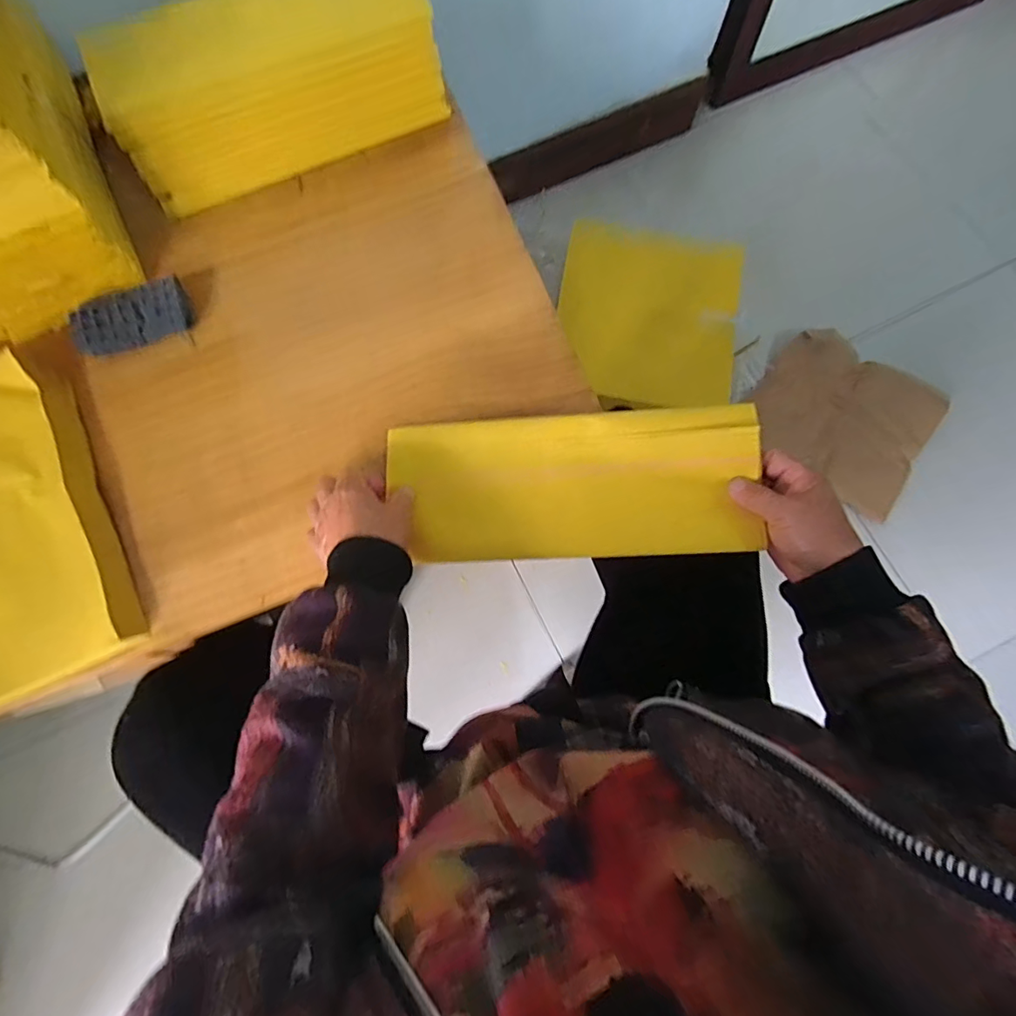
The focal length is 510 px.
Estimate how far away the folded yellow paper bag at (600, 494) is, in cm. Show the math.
Edges: (387, 487), (761, 467)
True size ≈ 32.1 cm
Size in the image = √((761 − 387)² + (487 − 467)²) = 375 px
Depth = focal length × true size ÷ size in the image = 510 × 32.1 ÷ 375 = 43.7 cm
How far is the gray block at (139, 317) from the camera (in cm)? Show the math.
Edges: (71, 337), (190, 301)
True size ≈ 12.2 cm
Size in the image = √((190 − 71)² + (337 − 301)²) = 124 px
Depth = focal length × true size ÷ size in the image = 510 × 12.2 ÷ 124 = 50.2 cm
